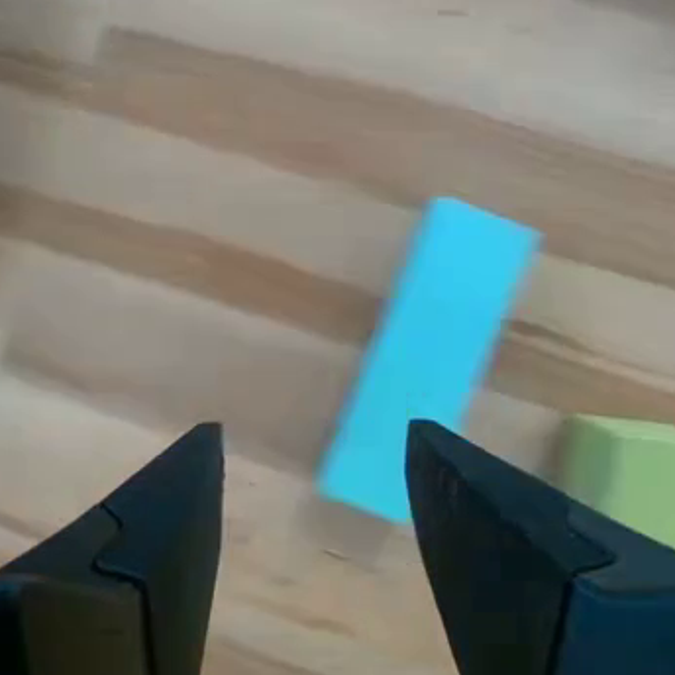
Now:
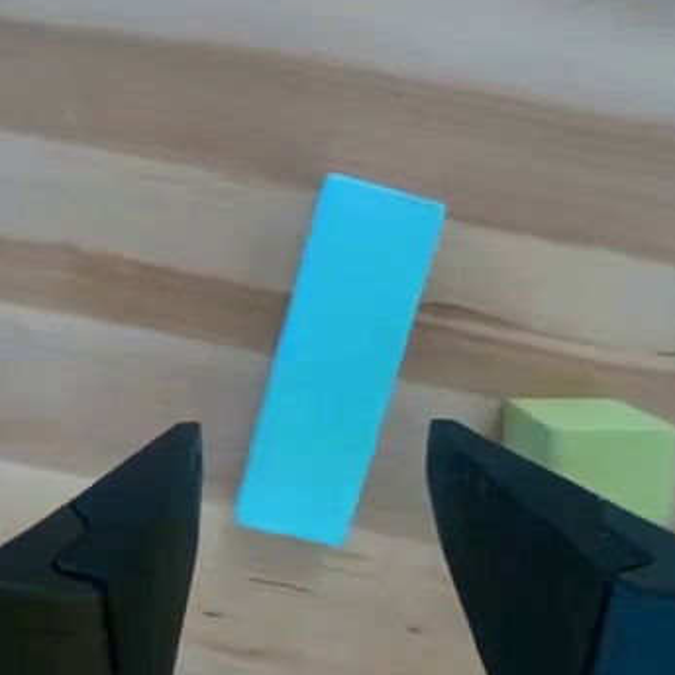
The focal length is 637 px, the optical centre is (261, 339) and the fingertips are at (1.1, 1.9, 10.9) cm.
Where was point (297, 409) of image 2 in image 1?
[386, 396]
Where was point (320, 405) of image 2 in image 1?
[408, 395]
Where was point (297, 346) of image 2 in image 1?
[389, 344]
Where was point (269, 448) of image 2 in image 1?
[358, 428]
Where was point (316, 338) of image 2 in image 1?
[411, 336]
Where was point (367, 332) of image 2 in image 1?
[458, 336]
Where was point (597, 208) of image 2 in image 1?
[670, 253]
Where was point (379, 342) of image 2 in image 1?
[461, 347]
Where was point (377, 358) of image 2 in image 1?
[458, 360]
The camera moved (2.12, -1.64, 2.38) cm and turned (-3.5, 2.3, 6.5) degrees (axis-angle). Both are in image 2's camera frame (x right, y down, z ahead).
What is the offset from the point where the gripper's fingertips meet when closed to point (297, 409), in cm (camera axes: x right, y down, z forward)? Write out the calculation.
Same point in image 1: (386, 396)
Lens distortion: small
With the camera's turn undone = (386, 396) rotated by (3.5, -2.3, -6.5) degrees = (363, 344)
Disparity in x = 363 − 297 = 66 px
Pixels from centre = 363 − 261 = 102 px
Depth = (focal length × move right − pixels from centre × move ahead) ÷ disparity = (637 × 2.12 − 102 × 2.38) ÷ 66 = (1350.44 − 242.76) ÷ 66 = 1107.68 ÷ 66 = 16.8 cm
Right of the camera = (x − centre x) × depth ÷ focal length = (297 − 261) × 16.8 ÷ 637 = 0.9 cm
Down from the camera = (y − centre y) × depth ÷ focal length = (409 − 339) × 16.8 ÷ 637 = 1.8 cm
Offset = (right, down, depth) − fingertips = (0.9, 1.8, 16.8) − (1.1, 1.9, 10.9) = (-0.2, -0.1, 5.9) cm
Between the fingers? no
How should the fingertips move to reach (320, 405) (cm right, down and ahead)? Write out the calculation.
Same point in image 1: (408, 395)
Lens distortion: small
With the camera's turn undone = (408, 395) rotated by (3.5, -2.3, -6.5) degrees = (384, 340)
Disparity in y = 340 − 405 = -65 px
Pixels from centre = 340 − 339 = 1 px
Depth = (focal length × move down − pixels from centre × move ahead) ÷ disparity = (637 × (-1.64) − 1 × 2.38) ÷ (-65) = (-1044.68 − 2.38) ÷ (-65) = -1047.06 ÷ (-65) = 16.1 cm
Right of the camera = (x − centre x) × depth ÷ focal length = (320 − 261) × 16.1 ÷ 637 = 1.5 cm
Down from the camera = (y − centre y) × depth ÷ focal length = (405 − 339) × 16.1 ÷ 637 = 1.7 cm
Offset = (right, down, depth) − fingertips = (1.5, 1.7, 16.1) − (1.1, 1.9, 10.9) = (0.4, -0.2, 5.2) cm
Between the fingers? no
